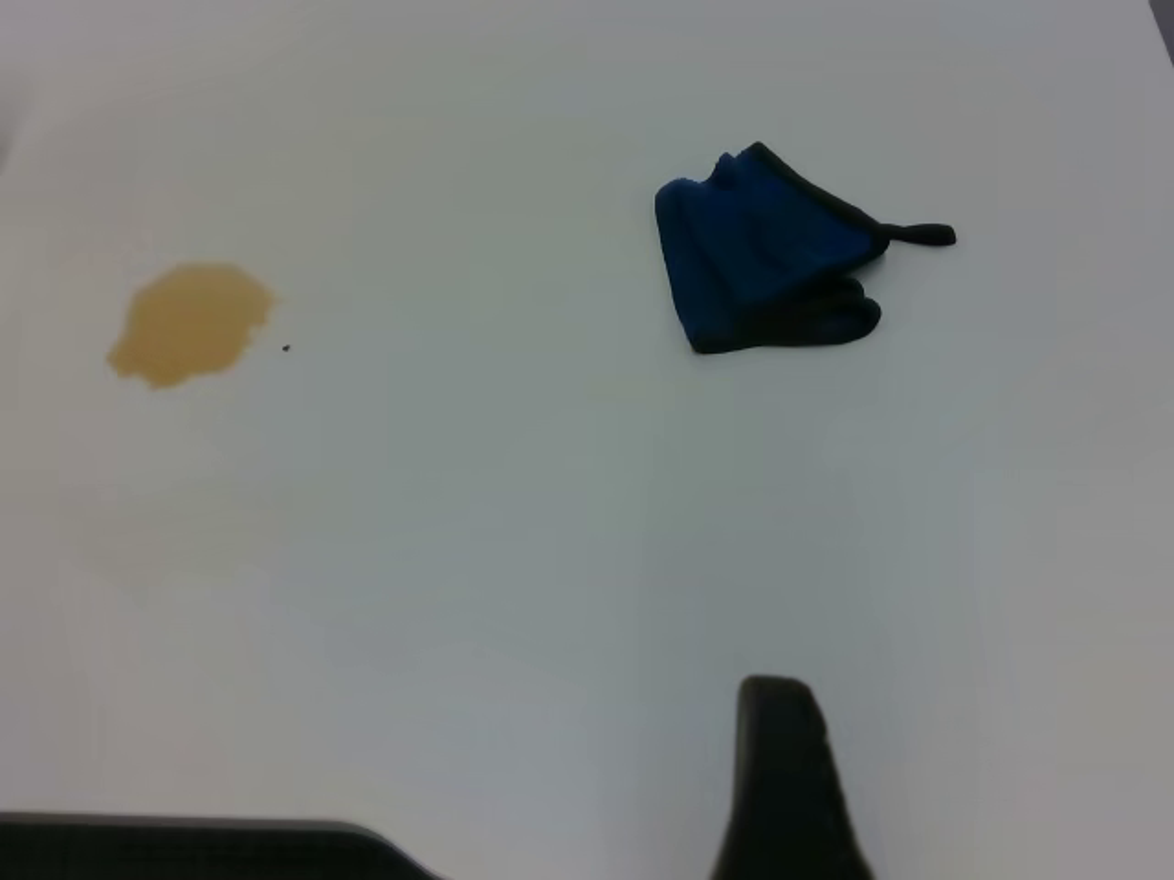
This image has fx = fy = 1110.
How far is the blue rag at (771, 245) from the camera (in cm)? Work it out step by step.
Real span ≈ 16.0 cm
Edge pixels: (664, 253), (953, 232)
Apparent span = √((953 - 664)² + (253 - 232)²) = 290 px
Distance = focal length · real span / apparent span = 1110 · 16.0 / 290 = 61.2 cm
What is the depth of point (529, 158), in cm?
67.1
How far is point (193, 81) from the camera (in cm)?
72.0
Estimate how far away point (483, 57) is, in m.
0.723
